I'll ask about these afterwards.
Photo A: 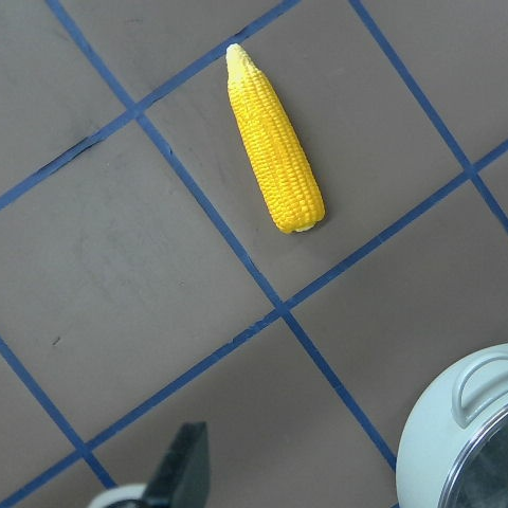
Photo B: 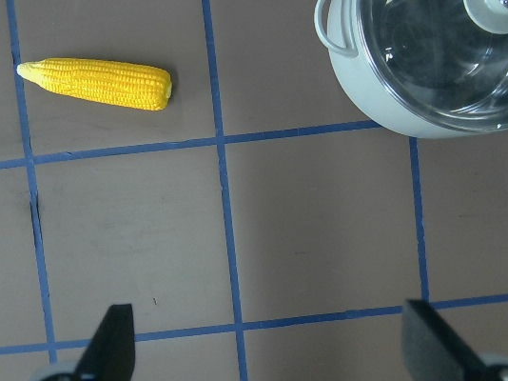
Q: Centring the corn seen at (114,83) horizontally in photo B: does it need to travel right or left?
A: right
